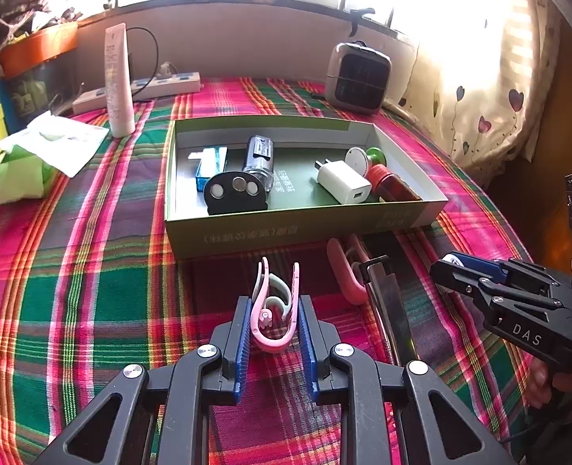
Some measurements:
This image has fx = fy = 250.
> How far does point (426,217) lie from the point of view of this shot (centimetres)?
20.8 cm.
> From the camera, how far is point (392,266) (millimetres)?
179 mm.
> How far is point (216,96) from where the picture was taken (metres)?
0.361 m.
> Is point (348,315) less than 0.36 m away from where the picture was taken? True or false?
True.
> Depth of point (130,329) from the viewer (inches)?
4.4 in.
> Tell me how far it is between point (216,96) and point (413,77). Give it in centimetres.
52.7 cm.
